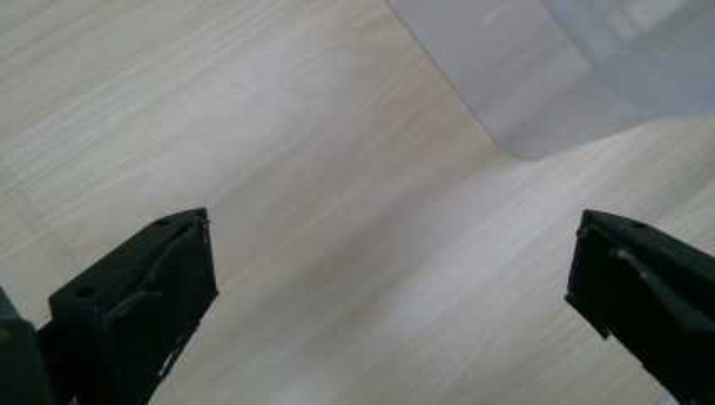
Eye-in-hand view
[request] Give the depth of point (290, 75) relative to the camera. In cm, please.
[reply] 20.2cm
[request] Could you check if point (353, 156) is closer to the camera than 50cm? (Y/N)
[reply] Y
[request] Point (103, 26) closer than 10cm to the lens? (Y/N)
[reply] N
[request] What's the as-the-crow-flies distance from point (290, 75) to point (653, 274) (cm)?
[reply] 18.4cm
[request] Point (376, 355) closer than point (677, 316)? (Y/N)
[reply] N
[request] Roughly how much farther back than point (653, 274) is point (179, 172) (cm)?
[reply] 12.6cm
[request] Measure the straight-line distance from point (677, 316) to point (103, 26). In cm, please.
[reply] 26.7cm
